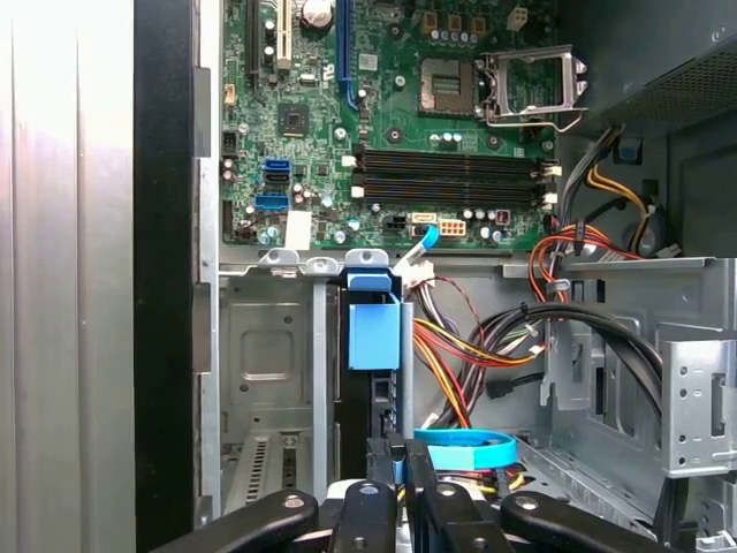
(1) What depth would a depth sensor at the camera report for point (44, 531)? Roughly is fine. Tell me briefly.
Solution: It's roughly 31 centimetres from the lens.
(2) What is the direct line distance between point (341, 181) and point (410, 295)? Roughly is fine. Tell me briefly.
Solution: It's about 9 centimetres.
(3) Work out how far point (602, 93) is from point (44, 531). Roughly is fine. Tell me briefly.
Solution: Best guess: 48 centimetres.
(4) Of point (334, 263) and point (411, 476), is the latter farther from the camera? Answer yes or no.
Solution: No
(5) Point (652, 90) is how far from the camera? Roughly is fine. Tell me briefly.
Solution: Maybe 27 centimetres.
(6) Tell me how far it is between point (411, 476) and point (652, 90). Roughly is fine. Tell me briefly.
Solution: Somewhere around 27 centimetres.
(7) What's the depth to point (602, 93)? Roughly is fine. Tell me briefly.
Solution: About 30 centimetres from the camera.
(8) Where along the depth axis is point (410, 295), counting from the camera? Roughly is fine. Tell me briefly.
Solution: 33 centimetres or so.
